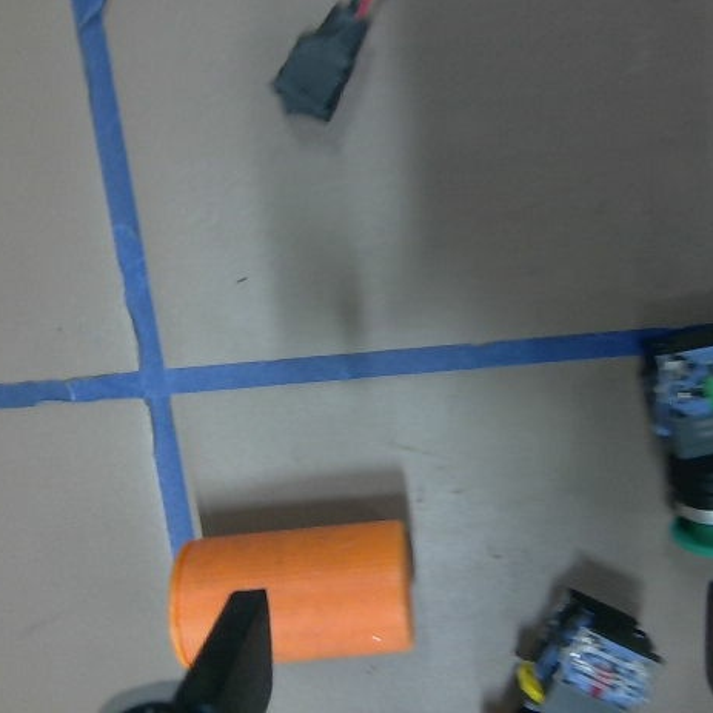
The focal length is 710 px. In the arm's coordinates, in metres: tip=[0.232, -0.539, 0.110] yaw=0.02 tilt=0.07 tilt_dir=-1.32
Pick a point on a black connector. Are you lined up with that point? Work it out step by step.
Black connector: pixel (310, 82)
Where the gripper would land: (455, 440)
Error right in the image ≈ -0.046 m
Error up in the image ≈ 0.130 m
Image right, in the arm's axes = (cos(yaw), sin(yaw)) = (cos(0.02), sin(0.02)) = (1.000, 0.020)
Image up, in the arm's axes = (-sin(yaw), cos(yaw)) = (-0.020, 1.000)
Move = error right · image right + error up · image up = -0.046 · (1.000, 0.020) + 0.130 · (-0.020, 1.000) = (-0.049, 0.129) m
Goal = tip + move = (0.232, -0.539) + (-0.049, 0.129) = (0.183, -0.410) m
Distance to move = √((-0.049)² + 0.129²) = 0.138 m
Lined up (within 0.02 m)? 0.138 ≥ 0.02, so no
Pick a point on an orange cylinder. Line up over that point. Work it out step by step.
Orange cylinder: pixel (338, 581)
Where the gripper would land: (455, 440)
Error right in the image ≈ -0.043 m
Error up in the image ≈ -0.037 m
Image right, in the arm's axes = (cos(yaw), sin(yaw)) = (cos(0.02), sin(0.02)) = (1.000, 0.020)
Image up, in the arm's axes = (-sin(yaw), cos(yaw)) = (-0.020, 1.000)
Move = error right · image right + error up · image up = -0.043 · (1.000, 0.020) + (-0.037) · (-0.020, 1.000) = (-0.042, -0.038) m
Goal = tip + move = (0.232, -0.539) + (-0.042, -0.038) = (0.190, -0.577) m
Distance to move = √((-0.042)² + (-0.038)²) = 0.057 m
Lined up before the move (within 0.02 m)? 0.057 ≥ 0.02, so no
